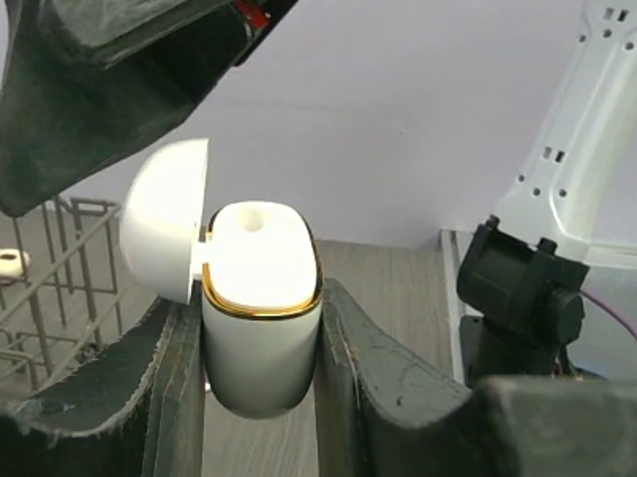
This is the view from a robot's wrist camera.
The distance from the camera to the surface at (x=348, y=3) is 70.8 cm.
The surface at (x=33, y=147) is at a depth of 16.1 cm.
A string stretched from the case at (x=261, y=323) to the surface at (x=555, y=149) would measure 39.5 cm.
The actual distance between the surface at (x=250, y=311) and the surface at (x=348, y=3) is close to 66.3 cm.
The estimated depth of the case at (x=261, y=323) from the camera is 11.1 cm.
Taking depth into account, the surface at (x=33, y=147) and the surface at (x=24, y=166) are 0.7 cm apart.
